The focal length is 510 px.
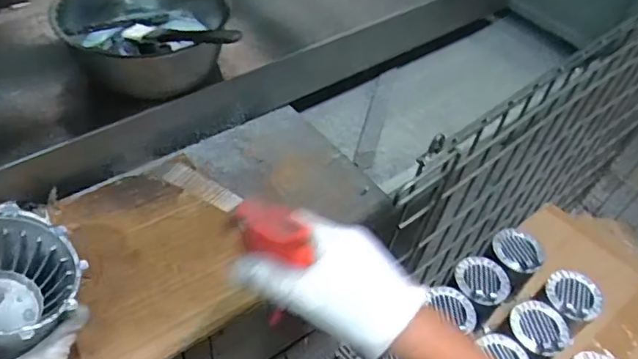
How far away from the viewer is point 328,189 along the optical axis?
1.879ft

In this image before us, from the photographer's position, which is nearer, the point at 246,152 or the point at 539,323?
the point at 246,152

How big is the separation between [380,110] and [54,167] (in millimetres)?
464

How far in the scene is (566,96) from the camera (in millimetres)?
748

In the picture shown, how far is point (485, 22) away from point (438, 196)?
527 millimetres

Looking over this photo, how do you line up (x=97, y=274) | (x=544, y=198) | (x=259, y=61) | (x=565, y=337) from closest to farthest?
1. (x=97, y=274)
2. (x=259, y=61)
3. (x=565, y=337)
4. (x=544, y=198)

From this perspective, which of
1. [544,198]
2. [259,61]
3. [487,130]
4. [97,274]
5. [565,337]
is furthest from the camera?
[544,198]

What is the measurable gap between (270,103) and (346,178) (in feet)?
0.541

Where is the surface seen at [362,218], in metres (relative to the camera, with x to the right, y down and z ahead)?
(0.046, 0.042, 0.550)

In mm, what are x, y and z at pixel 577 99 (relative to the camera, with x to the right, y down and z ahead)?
(388, -121, 800)

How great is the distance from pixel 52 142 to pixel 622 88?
35.96 inches

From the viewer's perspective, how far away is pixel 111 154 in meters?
0.566

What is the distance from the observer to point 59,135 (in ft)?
1.700

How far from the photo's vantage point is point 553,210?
1.091 meters

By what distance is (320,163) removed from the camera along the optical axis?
59.6 cm

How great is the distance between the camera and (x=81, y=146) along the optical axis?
54.5 centimetres

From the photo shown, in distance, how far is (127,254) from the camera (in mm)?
485

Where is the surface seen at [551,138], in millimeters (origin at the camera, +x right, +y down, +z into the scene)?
(373, -65, 852)

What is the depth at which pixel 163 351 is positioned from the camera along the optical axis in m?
0.428

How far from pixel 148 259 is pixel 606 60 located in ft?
2.237

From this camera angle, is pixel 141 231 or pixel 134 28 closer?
pixel 141 231

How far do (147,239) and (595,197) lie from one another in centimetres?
137.9

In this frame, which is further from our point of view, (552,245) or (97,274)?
(552,245)
